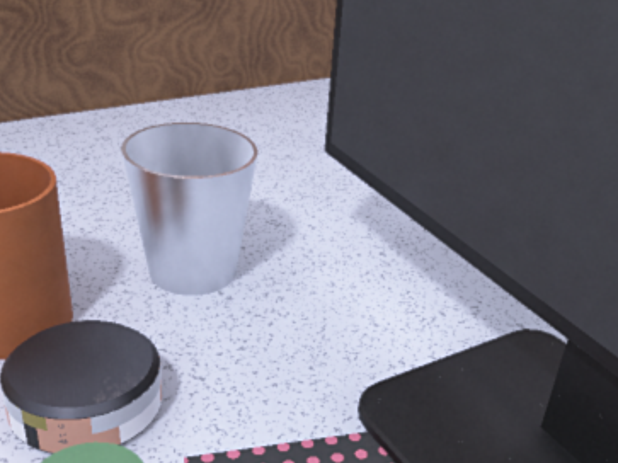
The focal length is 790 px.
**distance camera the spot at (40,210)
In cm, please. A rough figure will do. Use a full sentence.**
The photo places the spot at (40,210) at a depth of 48 centimetres.

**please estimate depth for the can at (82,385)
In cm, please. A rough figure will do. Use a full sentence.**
The distance between the lens and the can at (82,385) is 44 centimetres.

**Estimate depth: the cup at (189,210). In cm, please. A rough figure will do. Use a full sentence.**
The cup at (189,210) lies at roughly 53 centimetres from the camera.

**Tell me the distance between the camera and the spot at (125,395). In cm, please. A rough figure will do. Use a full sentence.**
The camera is separated from the spot at (125,395) by 44 centimetres.

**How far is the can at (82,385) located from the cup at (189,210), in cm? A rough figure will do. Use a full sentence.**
Measured point to point, the can at (82,385) and the cup at (189,210) are 14 centimetres apart.

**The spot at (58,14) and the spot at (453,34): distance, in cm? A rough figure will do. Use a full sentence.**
The distance separating the spot at (58,14) and the spot at (453,34) is roughly 48 centimetres.

